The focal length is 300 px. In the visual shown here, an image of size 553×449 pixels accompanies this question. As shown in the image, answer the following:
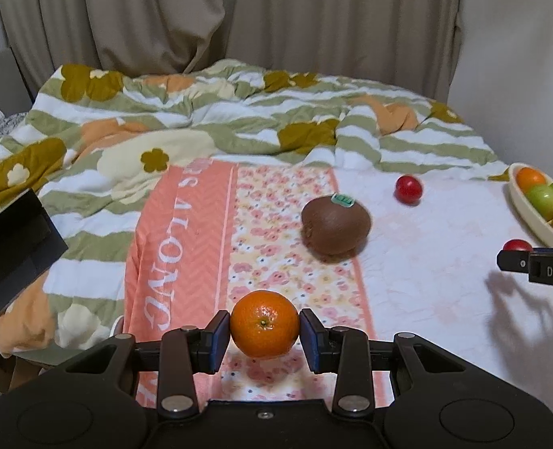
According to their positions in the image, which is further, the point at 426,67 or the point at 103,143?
the point at 426,67

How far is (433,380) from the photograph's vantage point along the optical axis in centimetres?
6.4

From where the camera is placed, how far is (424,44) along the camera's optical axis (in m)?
1.172

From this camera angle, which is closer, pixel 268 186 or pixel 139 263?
pixel 139 263

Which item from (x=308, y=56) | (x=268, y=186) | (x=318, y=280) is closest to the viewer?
(x=318, y=280)

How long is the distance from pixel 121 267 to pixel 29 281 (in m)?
0.215

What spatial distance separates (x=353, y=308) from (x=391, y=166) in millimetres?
592

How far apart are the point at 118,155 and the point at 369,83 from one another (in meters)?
1.065

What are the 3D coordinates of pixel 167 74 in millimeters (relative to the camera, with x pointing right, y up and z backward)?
(-474, 683, -1158)

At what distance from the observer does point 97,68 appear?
1.048 meters

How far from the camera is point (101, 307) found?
0.419m

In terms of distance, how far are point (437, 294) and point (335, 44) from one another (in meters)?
1.340

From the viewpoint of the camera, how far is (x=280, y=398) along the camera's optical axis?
16.6cm

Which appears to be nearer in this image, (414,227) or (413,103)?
(414,227)

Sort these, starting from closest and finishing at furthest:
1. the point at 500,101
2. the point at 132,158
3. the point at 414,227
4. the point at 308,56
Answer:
the point at 414,227, the point at 132,158, the point at 500,101, the point at 308,56

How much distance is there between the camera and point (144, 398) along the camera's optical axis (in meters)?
0.141

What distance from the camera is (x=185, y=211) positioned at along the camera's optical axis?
10.62 inches

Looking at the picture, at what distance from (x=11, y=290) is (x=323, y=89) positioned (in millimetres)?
1123

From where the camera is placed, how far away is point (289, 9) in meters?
1.079

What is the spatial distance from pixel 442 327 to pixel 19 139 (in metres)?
1.081

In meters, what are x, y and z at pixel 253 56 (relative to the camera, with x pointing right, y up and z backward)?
(-0.099, 0.783, -1.233)

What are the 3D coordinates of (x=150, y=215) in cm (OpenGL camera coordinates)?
(-11.5, 1.0, -26.0)

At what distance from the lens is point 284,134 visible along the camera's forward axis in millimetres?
737
